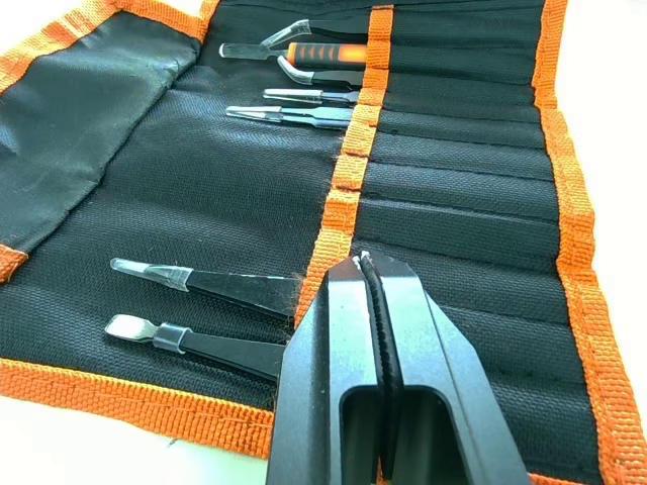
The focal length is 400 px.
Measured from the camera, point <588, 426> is 82 millimeters away.
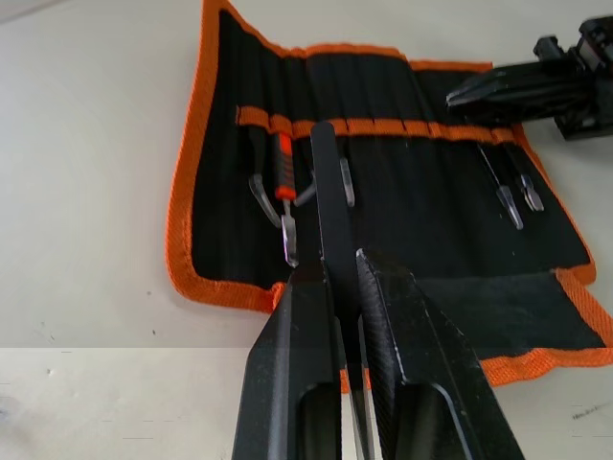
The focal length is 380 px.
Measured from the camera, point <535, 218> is 203 millimeters away.
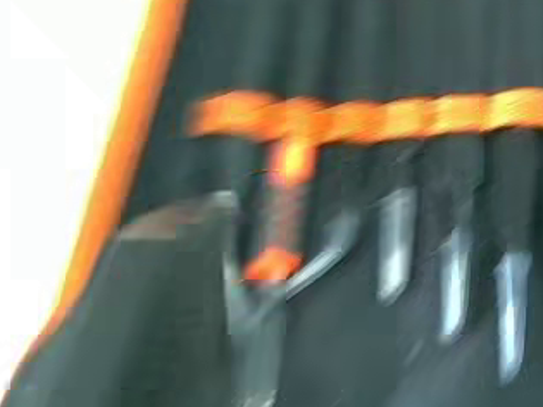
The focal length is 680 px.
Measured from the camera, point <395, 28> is 188 millimeters away.
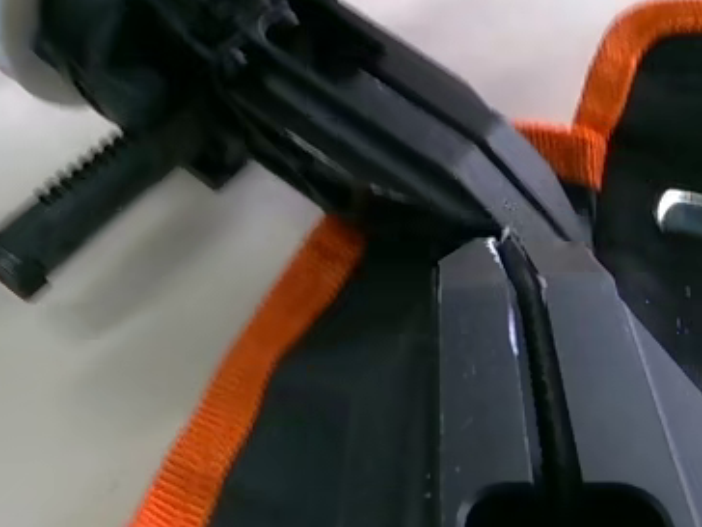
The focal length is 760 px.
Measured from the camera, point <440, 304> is 75 millimeters away.
